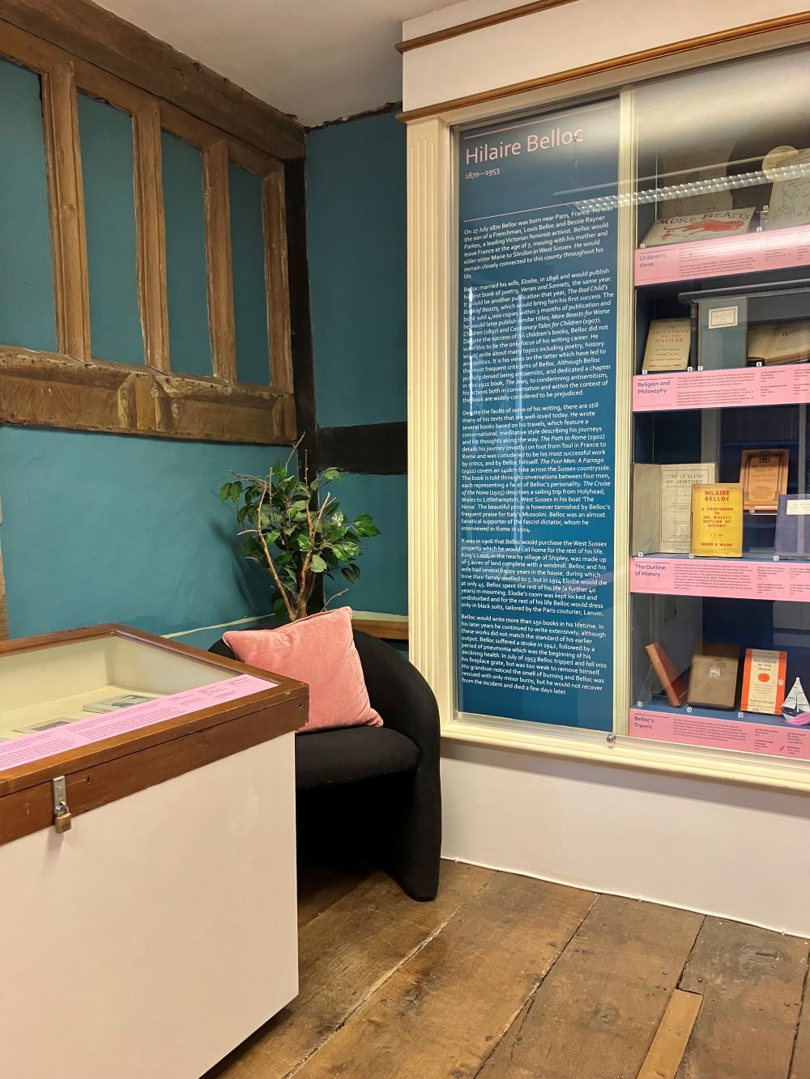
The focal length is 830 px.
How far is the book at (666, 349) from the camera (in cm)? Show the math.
Edge pixels: (666, 319), (666, 373)
True span ≈ 16.4 cm
Span in the image = 373 - 319 = 54 px
Depth = focal length × true span / span in the image = 830 × 16.4 / 54 = 252.1 cm
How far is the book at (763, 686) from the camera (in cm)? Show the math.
Edge pixels: (763, 649), (763, 714)
True span ≈ 19.3 cm
Span in the image = 714 - 649 = 65 px
Depth = focal length × true span / span in the image = 830 × 19.3 / 65 = 246.4 cm
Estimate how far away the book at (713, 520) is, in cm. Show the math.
Edge pixels: (716, 483), (716, 558)
True span ≈ 22.4 cm
Span in the image = 558 - 483 = 75 px
Depth = focal length × true span / span in the image = 830 × 22.4 / 75 = 247.9 cm
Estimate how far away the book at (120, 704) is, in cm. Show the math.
Edge pixels: (83, 710), (153, 695)
True span ≈ 17.1 cm
Span in the image = √((153 - 83)² + (710 - 695)²) = 72 px
Depth = focal length × true span / span in the image = 830 × 17.1 / 72 = 197.1 cm
